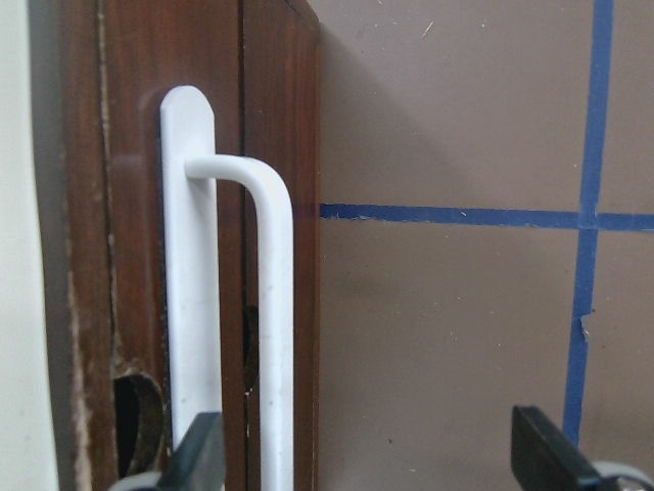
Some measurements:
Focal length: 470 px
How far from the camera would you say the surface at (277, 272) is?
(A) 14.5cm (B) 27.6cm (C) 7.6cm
A

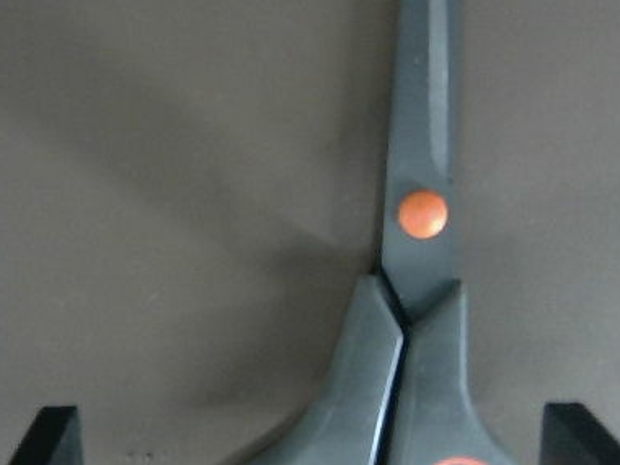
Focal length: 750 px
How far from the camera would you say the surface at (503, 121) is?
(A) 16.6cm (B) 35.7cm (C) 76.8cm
A

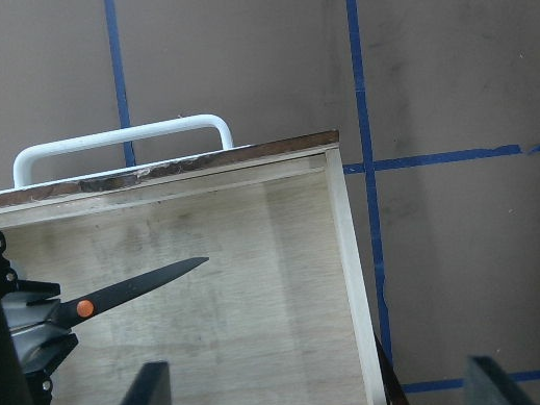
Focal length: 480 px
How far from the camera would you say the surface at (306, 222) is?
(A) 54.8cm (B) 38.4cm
B

